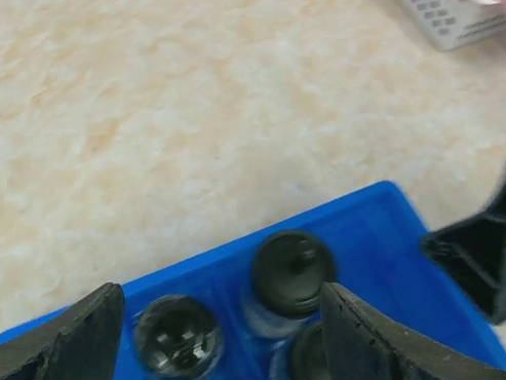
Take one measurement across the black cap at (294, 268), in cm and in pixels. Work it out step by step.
Real size ≈ 6.4 cm
Edges: (269, 309), (314, 236)
Apparent size = √((314 - 269)² + (309 - 236)²) = 86 px
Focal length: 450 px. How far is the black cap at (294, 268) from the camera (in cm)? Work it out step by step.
Depth = focal length × real size / apparent size = 450 × 6.4 / 86 = 33.5 cm
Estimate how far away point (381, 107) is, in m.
0.515
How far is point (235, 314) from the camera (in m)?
0.409
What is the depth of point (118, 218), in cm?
44.9
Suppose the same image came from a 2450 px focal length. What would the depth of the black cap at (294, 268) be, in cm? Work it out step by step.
Depth = focal length × real size / apparent size = 2450 × 6.4 / 86 = 182.3 cm
